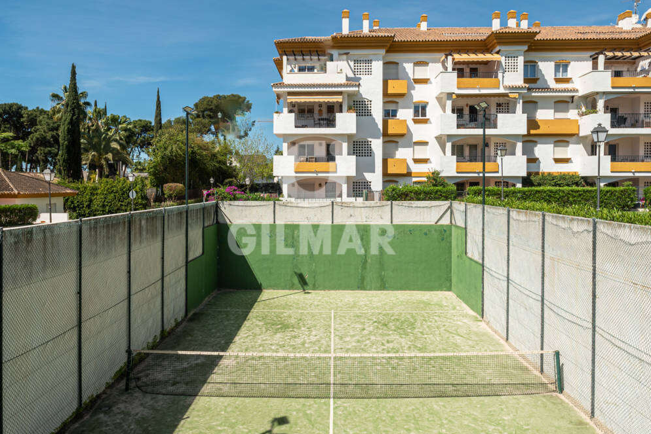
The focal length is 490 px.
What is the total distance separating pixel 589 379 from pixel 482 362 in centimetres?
321

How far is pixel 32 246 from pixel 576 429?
9.53m

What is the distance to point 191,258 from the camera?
54.5 feet

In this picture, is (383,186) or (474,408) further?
(383,186)

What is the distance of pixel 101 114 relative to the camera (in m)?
62.3

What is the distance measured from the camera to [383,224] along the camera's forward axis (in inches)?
803

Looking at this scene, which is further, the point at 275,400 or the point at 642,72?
the point at 642,72

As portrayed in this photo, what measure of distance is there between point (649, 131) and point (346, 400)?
37.1m

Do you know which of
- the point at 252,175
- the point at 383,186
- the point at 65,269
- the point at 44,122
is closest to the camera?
the point at 65,269

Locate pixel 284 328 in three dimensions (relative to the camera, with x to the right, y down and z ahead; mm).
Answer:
(-1272, 3424, 15159)

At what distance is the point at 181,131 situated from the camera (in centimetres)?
5805

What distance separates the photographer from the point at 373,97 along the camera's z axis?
121ft

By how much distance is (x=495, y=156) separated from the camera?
37002 millimetres

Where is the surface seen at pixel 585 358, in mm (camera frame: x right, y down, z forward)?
(4877, 2644, 9382)

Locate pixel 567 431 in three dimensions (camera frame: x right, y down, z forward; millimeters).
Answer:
(4176, 3706, 8686)

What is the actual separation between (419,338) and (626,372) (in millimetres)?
6664

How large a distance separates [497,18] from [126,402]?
133 ft

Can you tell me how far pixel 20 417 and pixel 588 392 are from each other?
961 centimetres

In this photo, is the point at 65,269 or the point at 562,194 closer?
the point at 65,269

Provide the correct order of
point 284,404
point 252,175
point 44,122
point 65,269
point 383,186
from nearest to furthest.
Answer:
point 65,269 < point 284,404 < point 383,186 < point 252,175 < point 44,122

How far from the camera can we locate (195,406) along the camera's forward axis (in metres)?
9.57

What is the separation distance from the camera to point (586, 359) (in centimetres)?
935

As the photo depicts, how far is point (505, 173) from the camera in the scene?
119 ft
